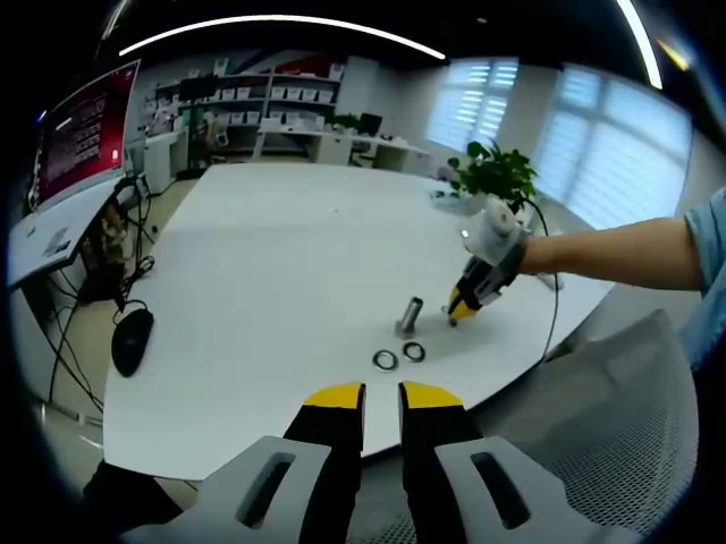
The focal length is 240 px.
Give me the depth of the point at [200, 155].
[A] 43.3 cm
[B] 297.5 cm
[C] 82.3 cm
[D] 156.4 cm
[B] 297.5 cm
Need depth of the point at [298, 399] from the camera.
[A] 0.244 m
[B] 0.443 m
[A] 0.244 m
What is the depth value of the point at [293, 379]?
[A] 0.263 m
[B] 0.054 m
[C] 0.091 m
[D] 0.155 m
[A] 0.263 m
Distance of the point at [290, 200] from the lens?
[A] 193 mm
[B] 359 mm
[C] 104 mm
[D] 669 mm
[D] 669 mm
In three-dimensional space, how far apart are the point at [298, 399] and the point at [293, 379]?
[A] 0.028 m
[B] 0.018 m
[A] 0.028 m
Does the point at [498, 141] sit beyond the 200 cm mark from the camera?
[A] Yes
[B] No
[A] Yes
